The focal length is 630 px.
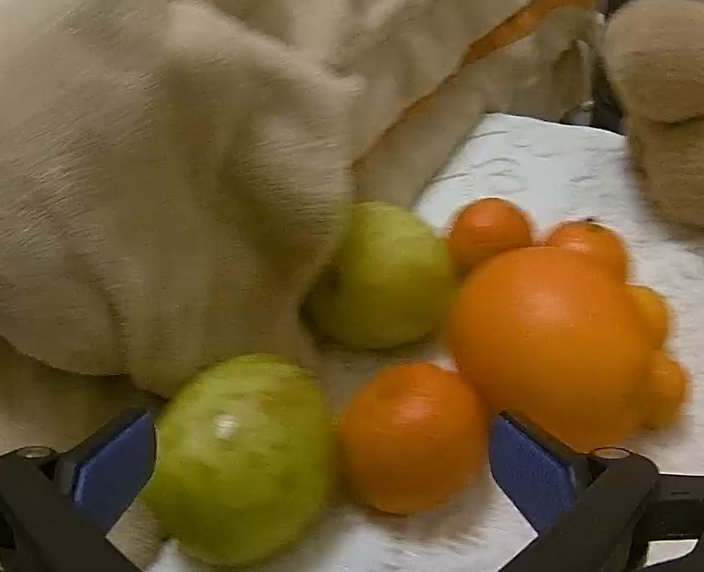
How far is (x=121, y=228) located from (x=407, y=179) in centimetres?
20.7

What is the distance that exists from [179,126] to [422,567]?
0.518 ft

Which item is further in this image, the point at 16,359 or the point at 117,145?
the point at 16,359

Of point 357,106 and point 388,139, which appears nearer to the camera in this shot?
point 357,106

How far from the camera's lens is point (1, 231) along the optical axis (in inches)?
6.63

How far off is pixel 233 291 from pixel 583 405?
122mm

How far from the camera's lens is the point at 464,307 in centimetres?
21.8

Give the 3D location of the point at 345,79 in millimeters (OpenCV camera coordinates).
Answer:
(-2, -98, 295)

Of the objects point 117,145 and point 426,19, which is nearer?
point 117,145

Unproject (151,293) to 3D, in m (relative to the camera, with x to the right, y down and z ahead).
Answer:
(-0.061, 0.003, 0.189)

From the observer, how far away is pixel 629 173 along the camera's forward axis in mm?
366

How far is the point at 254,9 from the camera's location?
0.25 metres

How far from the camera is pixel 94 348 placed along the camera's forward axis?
193 mm

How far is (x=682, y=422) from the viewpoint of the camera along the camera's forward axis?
0.23 meters

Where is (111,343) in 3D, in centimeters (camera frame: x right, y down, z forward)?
(-7.6, 1.9, 19.3)

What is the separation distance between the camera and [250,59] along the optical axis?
0.20 metres

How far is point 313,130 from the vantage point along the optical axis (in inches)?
8.53

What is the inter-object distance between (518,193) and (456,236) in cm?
10.3

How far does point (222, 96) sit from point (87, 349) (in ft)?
0.30

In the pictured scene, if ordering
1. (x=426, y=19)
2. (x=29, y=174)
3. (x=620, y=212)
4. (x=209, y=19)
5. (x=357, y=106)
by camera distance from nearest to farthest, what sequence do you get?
(x=29, y=174) → (x=209, y=19) → (x=357, y=106) → (x=620, y=212) → (x=426, y=19)

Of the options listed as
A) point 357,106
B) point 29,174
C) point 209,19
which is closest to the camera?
point 29,174

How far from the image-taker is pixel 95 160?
0.17 meters

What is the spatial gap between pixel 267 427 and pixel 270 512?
0.081ft
